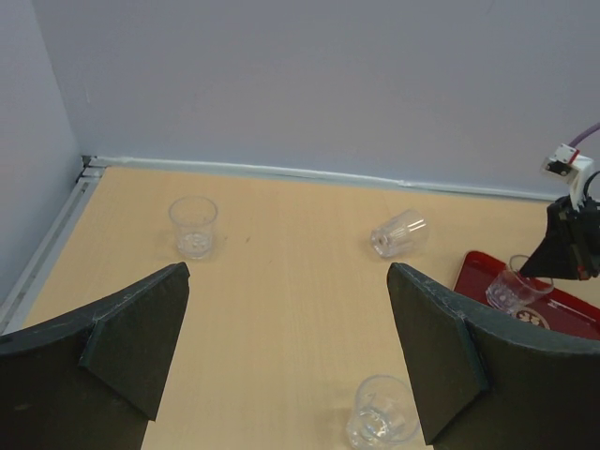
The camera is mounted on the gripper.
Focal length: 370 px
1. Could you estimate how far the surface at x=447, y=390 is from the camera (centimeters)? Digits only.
9.2
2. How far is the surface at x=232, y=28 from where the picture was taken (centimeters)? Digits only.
53.1
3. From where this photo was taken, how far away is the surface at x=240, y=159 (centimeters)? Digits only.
69.8
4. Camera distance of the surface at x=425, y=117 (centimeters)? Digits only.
65.6
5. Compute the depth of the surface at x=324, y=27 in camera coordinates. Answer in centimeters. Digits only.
53.7
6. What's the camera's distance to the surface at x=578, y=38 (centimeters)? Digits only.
57.0
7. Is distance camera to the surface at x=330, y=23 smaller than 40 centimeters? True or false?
false
